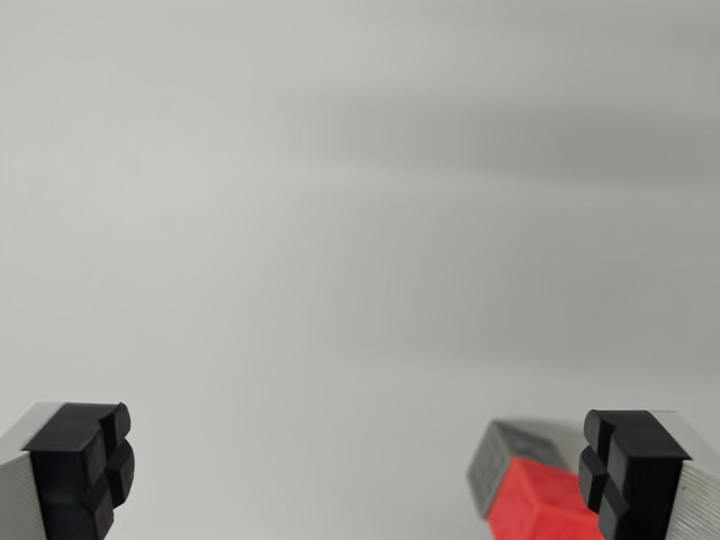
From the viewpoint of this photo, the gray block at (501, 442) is 43.2 cm away.
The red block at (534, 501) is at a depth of 36.2 cm.
